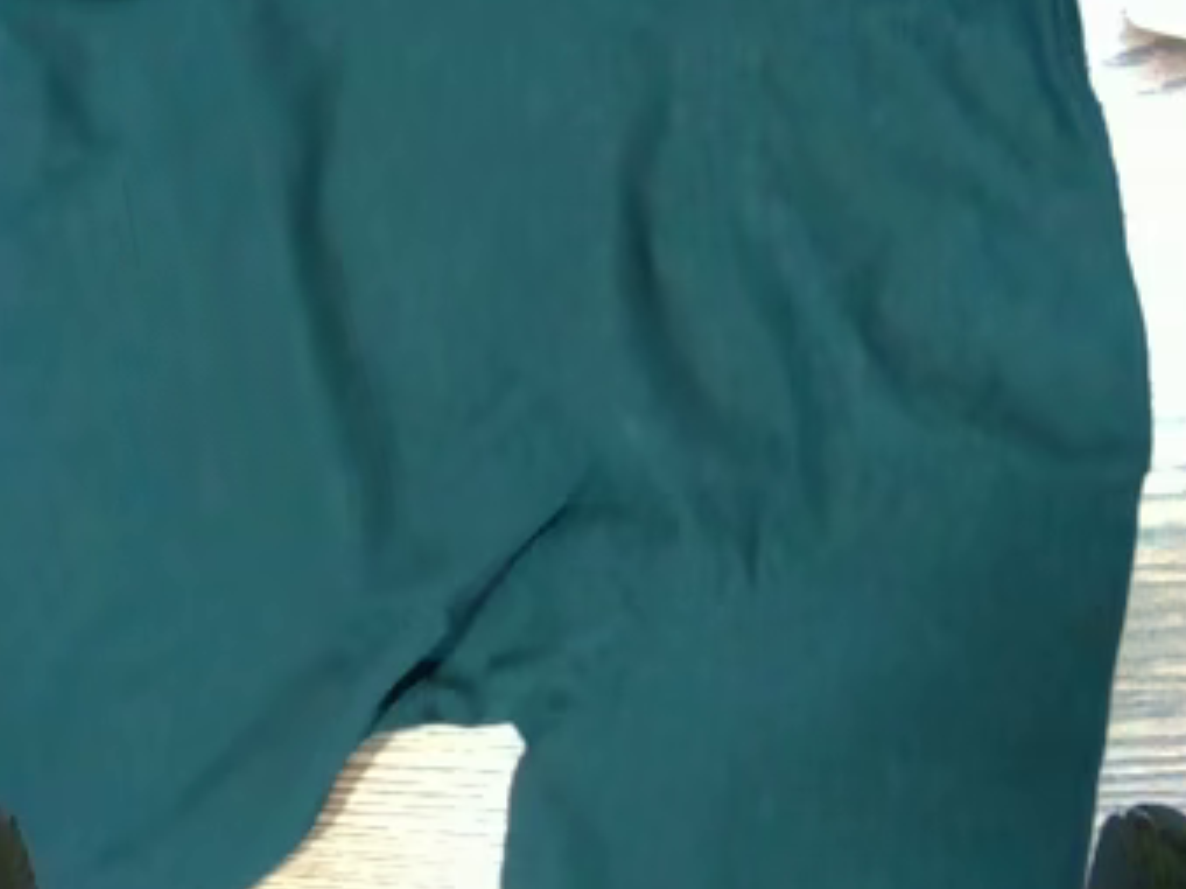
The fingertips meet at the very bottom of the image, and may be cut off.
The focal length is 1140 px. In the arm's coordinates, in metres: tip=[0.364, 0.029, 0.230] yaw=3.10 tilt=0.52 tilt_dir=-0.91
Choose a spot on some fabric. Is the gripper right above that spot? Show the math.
Fabric: pixel (330, 292)
Spot straight below the gripper: (856, 542)
Error right in the picture ≈ -0.171 m
Error up in the picture ≈ 0.074 m
Picture right, in the arm's axes = (cos(yaw), sin(yaw)) = (cos(3.10), sin(3.10)) = (-0.999, 0.042)
Picture up, in the arm's axes = (-sin(yaw), cos(yaw)) = (-0.042, -0.999)
Move = error right * picture right + error up * picture up = -0.171 * (-0.999, 0.042) + 0.074 * (-0.042, -0.999) = (0.168, -0.081) m
New position = tip + move = (0.364, 0.029) + (0.168, -0.081) = (0.532, -0.052) m
Distance to move = sqrt(0.168^2 + (-0.081)^2) = 0.187 m
Lined up (within 0.02 m)? 0.187 >= 0.02, so no
